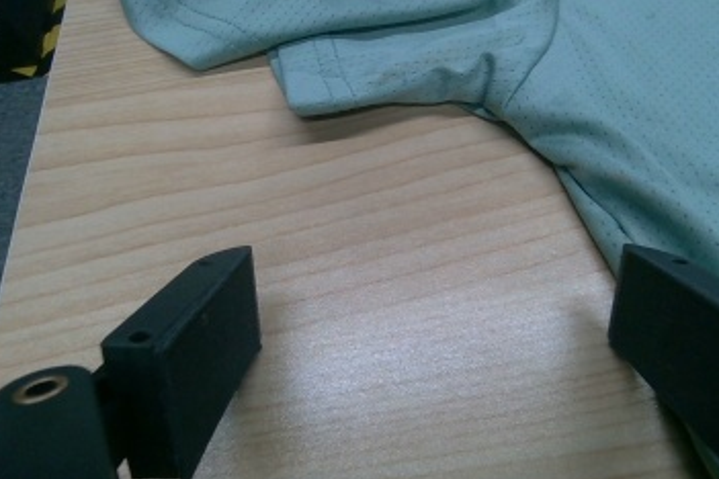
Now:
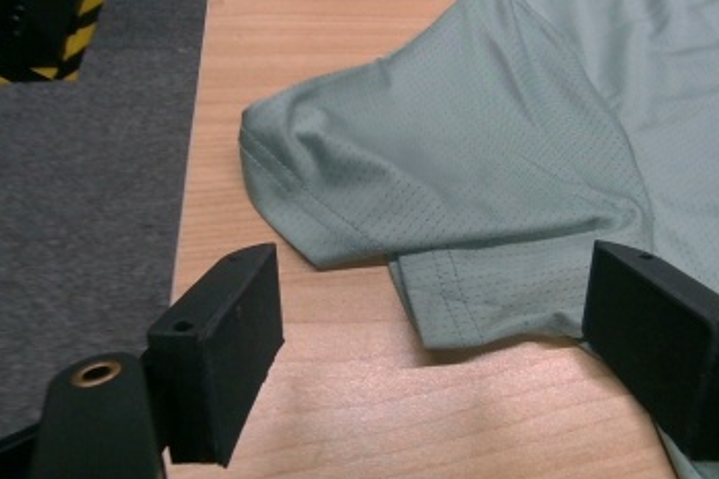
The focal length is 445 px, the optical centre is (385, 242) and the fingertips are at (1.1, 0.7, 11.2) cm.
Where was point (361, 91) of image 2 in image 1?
out of view
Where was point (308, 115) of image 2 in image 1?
out of view
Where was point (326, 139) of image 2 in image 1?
out of view
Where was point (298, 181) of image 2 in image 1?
out of view
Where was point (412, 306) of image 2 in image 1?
[285, 82]
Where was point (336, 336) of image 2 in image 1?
[211, 127]
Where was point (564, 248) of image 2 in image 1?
[460, 30]
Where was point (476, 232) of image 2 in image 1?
[357, 14]
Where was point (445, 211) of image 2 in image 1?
out of view
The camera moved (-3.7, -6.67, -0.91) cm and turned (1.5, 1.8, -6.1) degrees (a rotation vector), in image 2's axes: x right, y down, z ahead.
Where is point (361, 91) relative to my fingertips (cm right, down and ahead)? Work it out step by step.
Same point in image 1: out of view, so can't triangulate
Depth ~ 18.8 cm
Right of the camera = (x - centre x) * depth / focal length = (361 - 385) * 18.8 / 445 = -1.0 cm
Down from the camera = (y - centre y) * depth / focal length = (91 - 242) * 18.8 / 445 = -6.4 cm
From the fingertips = (right, down, depth) - fingertips = (-1.0, -6.4, 18.8) - (1.1, 0.7, 11.2) = (-2.1, -7.1, 7.6) cm
Between the fingers? no
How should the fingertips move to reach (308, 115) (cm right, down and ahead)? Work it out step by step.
Same point in image 1: out of view, so can't triangulate
Depth ~ 16.3 cm
Right of the camera = (x - centre x) * depth / focal length = (308 - 385) * 16.3 / 445 = -2.8 cm
Down from the camera = (y - centre y) * depth / focal length = (115 - 242) * 16.3 / 445 = -4.7 cm
From the fingertips = (right, down, depth) - fingertips = (-2.8, -4.7, 16.3) - (1.1, 0.7, 11.2) = (-3.9, -5.4, 5.1) cm
Between the fingers? no
